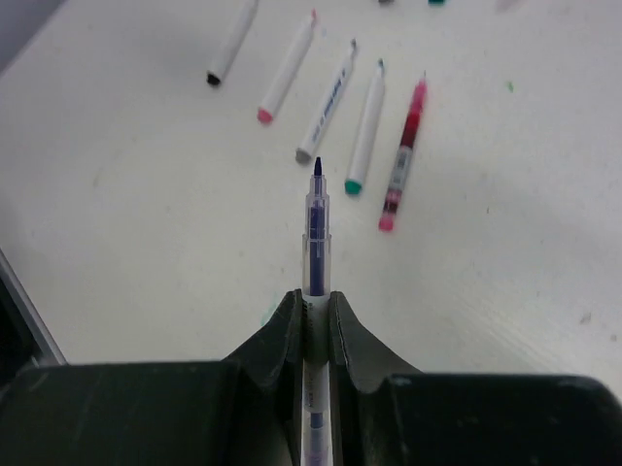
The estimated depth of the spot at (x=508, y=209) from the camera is 23.7 cm.
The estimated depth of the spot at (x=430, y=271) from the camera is 24.1 cm.
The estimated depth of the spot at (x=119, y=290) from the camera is 31.3 cm.
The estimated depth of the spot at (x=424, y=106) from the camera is 27.6 cm.
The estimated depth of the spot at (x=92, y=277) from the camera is 32.6 cm.
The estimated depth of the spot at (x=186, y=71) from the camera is 36.5 cm.
